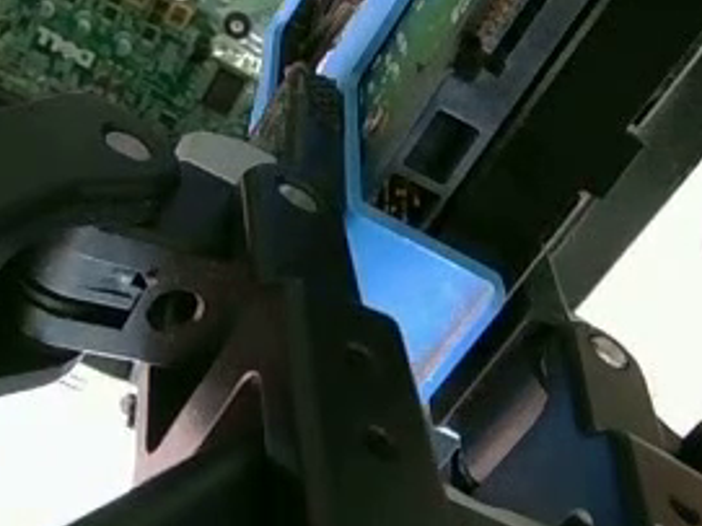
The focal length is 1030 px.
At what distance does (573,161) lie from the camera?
0.14m

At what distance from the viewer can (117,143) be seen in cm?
10.8

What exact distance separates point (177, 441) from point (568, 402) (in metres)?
0.04

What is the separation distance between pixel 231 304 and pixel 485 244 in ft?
0.14

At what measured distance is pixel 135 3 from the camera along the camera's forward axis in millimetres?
426

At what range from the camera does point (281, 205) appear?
0.373 feet

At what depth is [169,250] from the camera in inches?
4.20

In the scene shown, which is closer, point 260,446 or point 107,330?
point 260,446

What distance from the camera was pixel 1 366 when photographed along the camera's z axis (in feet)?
0.35

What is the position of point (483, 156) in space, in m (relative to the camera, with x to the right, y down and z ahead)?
(0.017, -0.014, 0.135)

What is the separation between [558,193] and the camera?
0.449ft

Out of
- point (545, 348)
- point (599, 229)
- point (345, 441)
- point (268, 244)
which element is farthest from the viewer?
point (599, 229)

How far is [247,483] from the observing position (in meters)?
0.08

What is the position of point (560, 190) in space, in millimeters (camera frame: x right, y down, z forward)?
(28, -10, 137)

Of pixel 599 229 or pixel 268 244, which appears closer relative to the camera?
pixel 268 244

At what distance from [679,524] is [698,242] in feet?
1.46

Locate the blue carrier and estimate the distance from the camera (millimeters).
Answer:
(410, 294), 138 millimeters

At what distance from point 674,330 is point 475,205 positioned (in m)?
0.43
